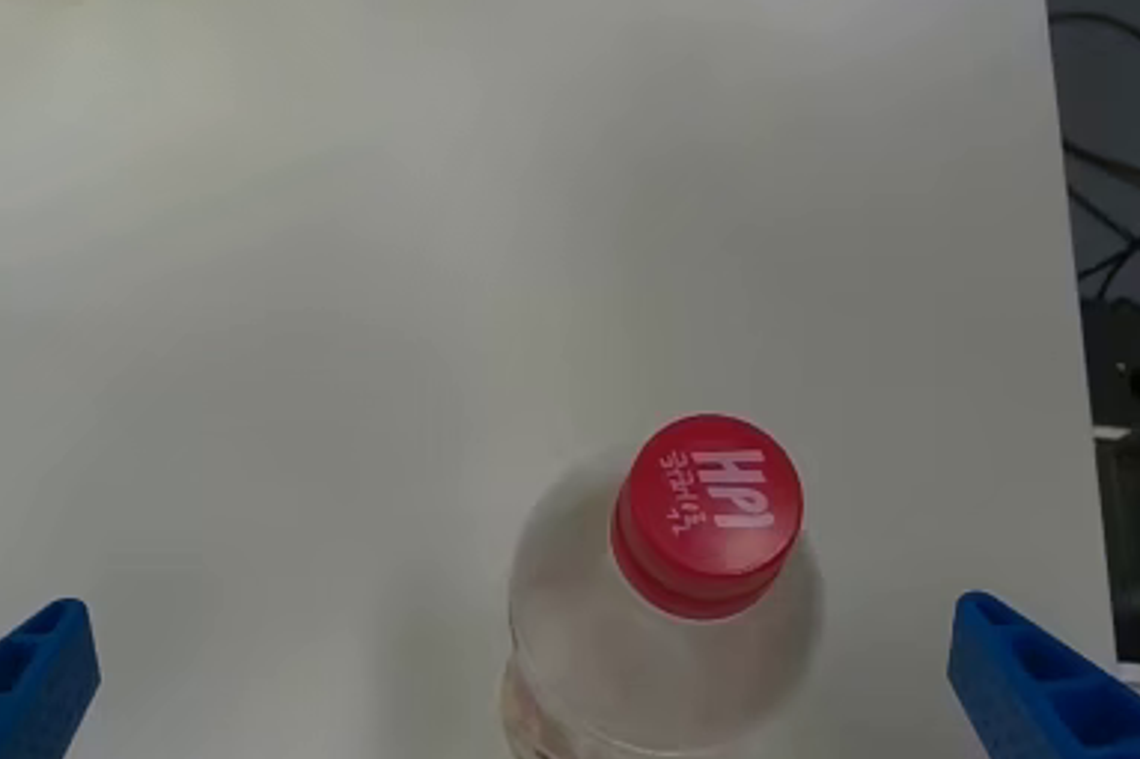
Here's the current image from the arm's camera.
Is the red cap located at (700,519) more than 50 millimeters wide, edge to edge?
Nope
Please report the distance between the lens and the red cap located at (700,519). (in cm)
Roughly 19.4 centimeters from the viewpoint.
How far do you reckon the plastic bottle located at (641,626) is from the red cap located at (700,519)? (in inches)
The distance is about 1.4 inches.
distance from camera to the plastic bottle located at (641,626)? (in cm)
I'd say 21.9 centimeters.
